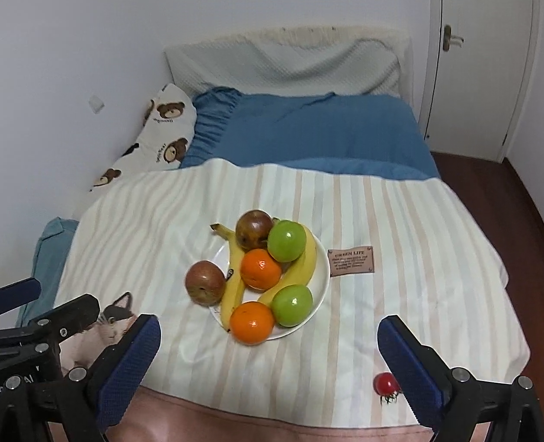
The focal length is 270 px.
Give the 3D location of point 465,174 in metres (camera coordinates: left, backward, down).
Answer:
(-1.398, -1.536, -0.361)

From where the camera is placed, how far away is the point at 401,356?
0.08m

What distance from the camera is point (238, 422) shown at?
0.904 feet

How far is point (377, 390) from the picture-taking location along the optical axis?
0.866 feet

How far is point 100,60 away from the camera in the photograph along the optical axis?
903 millimetres

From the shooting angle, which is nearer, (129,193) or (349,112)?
(129,193)

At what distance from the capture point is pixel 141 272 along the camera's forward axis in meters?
0.42

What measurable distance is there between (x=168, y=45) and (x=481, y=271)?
1.90 meters

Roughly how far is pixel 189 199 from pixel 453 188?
1.67m

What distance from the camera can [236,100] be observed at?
1477mm

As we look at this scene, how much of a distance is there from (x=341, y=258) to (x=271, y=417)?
0.830 ft

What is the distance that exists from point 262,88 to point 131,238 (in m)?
1.37

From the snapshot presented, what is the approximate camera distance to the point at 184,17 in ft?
4.04

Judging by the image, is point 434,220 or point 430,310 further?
point 434,220

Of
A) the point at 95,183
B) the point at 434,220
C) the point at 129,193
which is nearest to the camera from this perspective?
the point at 434,220

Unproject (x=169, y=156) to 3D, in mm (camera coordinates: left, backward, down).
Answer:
(478, -1169, -310)

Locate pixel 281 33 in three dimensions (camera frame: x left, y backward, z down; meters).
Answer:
(-0.059, -1.263, -1.082)

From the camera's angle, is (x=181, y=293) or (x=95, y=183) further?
(x=95, y=183)

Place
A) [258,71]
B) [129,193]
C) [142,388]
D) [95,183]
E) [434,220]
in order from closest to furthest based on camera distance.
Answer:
[142,388] → [434,220] → [129,193] → [95,183] → [258,71]

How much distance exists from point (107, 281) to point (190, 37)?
159.3 centimetres

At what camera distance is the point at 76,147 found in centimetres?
88.8

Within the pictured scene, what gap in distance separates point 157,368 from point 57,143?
38.89 inches

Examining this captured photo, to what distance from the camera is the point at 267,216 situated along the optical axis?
1.364ft
